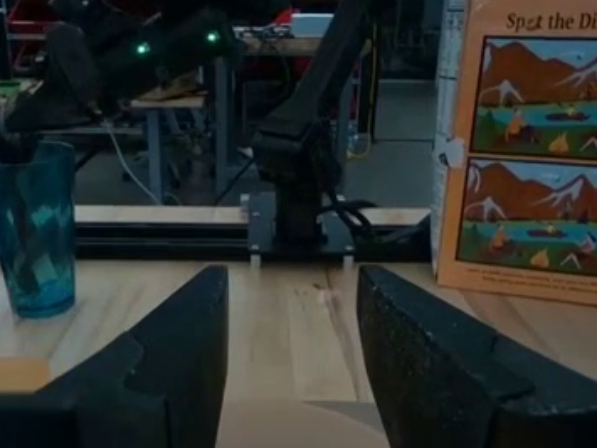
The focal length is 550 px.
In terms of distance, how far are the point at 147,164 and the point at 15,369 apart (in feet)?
10.558

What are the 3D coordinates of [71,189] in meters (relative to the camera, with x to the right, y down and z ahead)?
(-0.220, -0.033, 0.509)

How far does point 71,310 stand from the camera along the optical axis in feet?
1.725

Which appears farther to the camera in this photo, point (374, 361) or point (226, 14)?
point (226, 14)

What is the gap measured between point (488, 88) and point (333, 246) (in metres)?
0.240

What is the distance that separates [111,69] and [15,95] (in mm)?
97

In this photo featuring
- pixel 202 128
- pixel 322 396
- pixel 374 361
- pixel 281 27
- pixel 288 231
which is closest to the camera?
pixel 374 361

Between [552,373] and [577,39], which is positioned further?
[577,39]

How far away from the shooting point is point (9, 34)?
3390 mm

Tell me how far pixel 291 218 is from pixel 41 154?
289 millimetres

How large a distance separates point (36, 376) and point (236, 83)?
8.849 ft

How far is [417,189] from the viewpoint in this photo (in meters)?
3.173

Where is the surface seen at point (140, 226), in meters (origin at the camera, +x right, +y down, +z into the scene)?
(-0.206, 0.003, 0.694)

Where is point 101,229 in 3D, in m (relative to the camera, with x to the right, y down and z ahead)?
(-0.255, 0.008, 0.687)

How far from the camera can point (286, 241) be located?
65.4 cm

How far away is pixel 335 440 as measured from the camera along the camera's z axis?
0.305 metres

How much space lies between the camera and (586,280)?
570 mm

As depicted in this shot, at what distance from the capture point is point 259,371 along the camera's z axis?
0.454 metres

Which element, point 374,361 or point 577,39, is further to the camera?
point 577,39

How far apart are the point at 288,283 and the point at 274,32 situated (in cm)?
225.4

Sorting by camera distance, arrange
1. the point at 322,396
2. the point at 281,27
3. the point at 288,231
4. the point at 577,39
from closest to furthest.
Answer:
the point at 322,396 → the point at 577,39 → the point at 288,231 → the point at 281,27

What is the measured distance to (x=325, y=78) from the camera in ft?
2.040

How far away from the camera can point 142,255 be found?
643 millimetres
